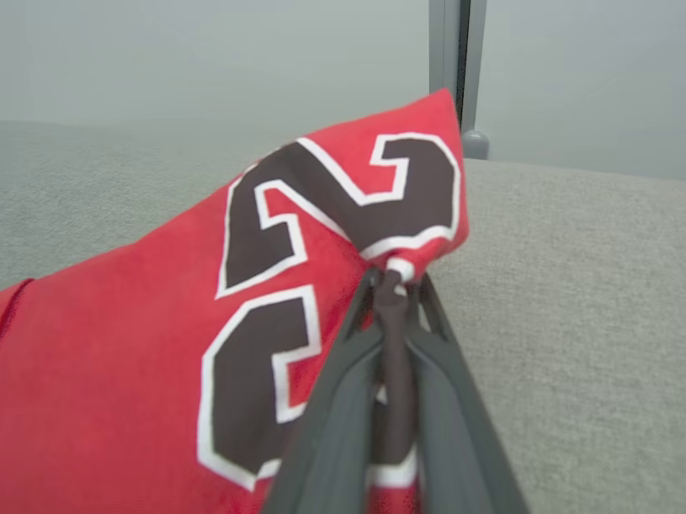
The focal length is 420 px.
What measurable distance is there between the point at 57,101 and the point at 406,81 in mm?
680

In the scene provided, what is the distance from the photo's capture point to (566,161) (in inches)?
20.12

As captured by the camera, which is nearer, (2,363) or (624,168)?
(2,363)

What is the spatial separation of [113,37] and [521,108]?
0.618m

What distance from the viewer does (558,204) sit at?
0.230 m

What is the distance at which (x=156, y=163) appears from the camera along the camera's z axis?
321mm

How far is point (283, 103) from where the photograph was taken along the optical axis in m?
0.622

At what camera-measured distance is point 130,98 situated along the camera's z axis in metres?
0.738

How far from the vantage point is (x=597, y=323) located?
0.526 ft

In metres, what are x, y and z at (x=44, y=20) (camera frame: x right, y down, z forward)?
(-0.475, -0.378, 0.696)

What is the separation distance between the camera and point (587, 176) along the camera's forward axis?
0.859 ft

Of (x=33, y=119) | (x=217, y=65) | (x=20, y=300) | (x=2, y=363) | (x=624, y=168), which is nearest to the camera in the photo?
(x=2, y=363)

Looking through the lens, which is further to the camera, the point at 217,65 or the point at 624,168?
the point at 217,65

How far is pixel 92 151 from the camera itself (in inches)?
14.01

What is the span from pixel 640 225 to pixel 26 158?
0.449m

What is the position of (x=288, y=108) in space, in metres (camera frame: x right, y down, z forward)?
(-0.080, -0.221, 0.624)

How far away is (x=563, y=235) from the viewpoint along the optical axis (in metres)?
0.205

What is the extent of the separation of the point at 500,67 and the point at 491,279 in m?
0.391

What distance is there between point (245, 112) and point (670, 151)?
598 millimetres

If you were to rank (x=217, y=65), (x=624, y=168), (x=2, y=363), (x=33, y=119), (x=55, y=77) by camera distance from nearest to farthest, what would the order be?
(x=2, y=363)
(x=624, y=168)
(x=217, y=65)
(x=55, y=77)
(x=33, y=119)

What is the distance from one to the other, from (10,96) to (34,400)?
3.079 feet

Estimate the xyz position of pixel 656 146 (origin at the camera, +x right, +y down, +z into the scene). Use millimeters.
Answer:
(383, -136, 450)

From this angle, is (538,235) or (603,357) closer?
(603,357)
